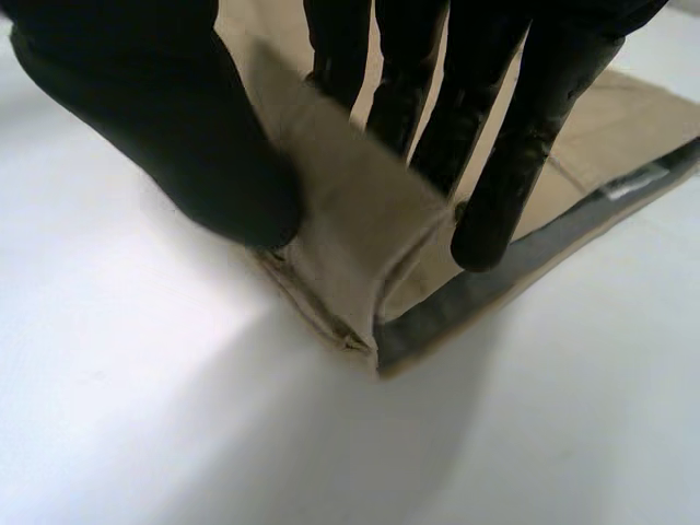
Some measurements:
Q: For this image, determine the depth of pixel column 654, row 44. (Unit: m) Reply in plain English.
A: Measured from the camera, pixel column 654, row 44 is 0.493 m away.
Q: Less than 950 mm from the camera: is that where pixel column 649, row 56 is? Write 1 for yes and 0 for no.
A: 1
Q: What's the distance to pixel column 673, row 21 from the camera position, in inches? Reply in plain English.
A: Along the camera's viewing axis, pixel column 673, row 21 is 21.6 in out.
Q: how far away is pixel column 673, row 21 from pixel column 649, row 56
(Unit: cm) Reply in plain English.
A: The real-world distance between pixel column 649, row 56 and pixel column 673, row 21 is approximately 14.8 cm.
